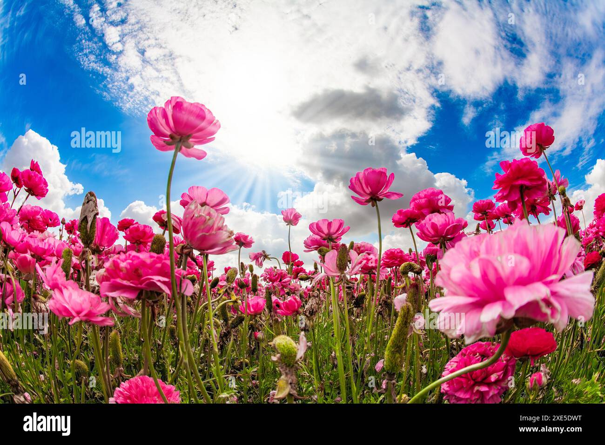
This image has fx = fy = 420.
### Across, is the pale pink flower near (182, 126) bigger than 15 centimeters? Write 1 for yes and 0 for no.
0

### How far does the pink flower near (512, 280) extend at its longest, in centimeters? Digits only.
10.2

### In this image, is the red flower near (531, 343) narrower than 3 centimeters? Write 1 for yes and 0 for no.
0

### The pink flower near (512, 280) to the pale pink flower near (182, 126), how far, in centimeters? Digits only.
32.0

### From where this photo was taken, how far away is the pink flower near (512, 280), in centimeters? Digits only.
25.8

